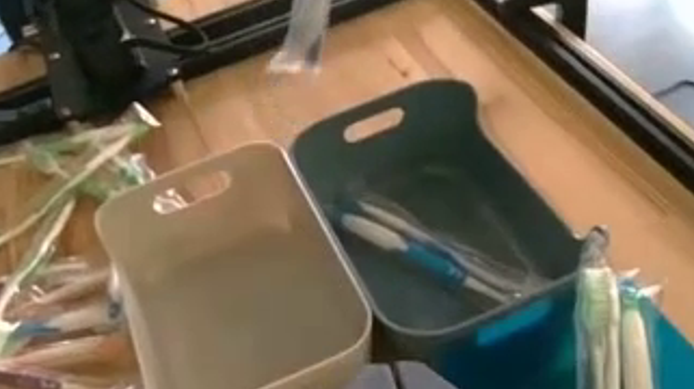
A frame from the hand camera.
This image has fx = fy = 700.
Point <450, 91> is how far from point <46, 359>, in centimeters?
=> Roughly 34 cm in a straight line.
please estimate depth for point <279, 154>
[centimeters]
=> The camera is 48 cm from point <279, 154>.
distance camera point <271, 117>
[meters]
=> About 0.65 m.
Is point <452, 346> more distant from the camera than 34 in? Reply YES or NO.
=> NO
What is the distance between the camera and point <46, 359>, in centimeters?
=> Point <46, 359> sits about 47 cm away.
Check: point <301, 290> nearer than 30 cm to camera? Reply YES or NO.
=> NO
